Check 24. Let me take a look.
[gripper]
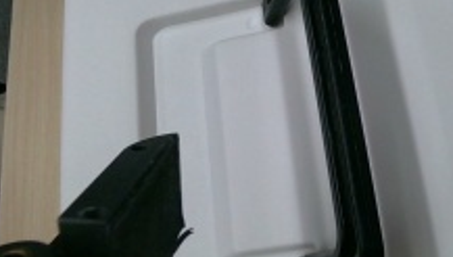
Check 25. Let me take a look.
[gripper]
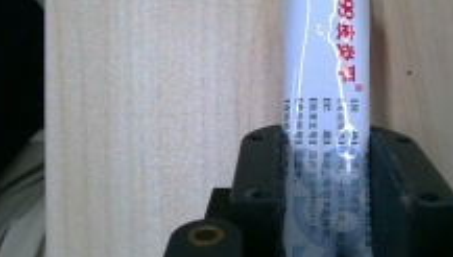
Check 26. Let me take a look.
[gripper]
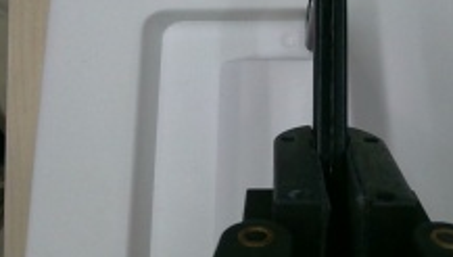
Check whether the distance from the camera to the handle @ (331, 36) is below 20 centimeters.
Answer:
yes
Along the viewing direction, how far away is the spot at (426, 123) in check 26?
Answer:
approx. 11.1 centimeters
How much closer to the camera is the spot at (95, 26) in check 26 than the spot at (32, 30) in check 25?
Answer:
10.7 centimeters
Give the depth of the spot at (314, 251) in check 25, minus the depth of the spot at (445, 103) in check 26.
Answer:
-3.5 centimeters
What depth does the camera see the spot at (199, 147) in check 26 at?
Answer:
approx. 12.6 centimeters
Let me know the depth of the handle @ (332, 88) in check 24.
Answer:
approx. 11.8 centimeters
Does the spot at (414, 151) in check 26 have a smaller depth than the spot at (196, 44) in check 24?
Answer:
yes
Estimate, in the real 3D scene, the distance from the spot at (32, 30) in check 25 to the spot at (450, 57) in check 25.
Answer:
approx. 20.8 centimeters
